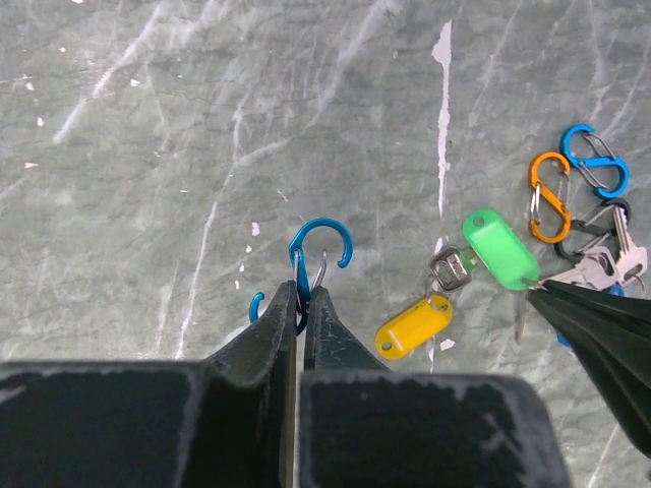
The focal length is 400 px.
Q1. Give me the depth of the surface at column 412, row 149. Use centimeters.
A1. 21.3 centimeters

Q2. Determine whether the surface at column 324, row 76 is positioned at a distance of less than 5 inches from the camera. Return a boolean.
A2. false

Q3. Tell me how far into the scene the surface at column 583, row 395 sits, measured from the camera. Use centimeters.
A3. 25.4 centimeters

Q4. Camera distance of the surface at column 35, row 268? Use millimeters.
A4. 193 millimeters

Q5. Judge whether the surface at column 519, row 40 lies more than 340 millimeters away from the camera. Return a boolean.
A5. false

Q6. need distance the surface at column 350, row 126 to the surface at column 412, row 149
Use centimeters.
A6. 3.6 centimeters

